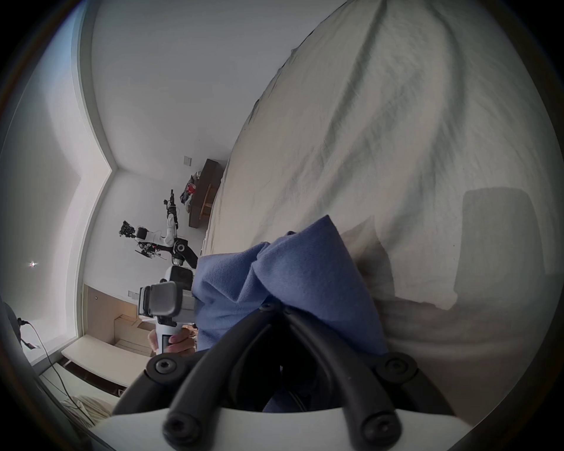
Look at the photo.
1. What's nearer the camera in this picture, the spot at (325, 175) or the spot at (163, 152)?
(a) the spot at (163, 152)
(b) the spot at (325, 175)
b
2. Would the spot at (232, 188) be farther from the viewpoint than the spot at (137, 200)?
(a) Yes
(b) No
b
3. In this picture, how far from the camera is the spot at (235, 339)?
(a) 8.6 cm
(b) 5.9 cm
b
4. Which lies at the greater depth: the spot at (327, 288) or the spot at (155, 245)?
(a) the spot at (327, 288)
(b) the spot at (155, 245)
b
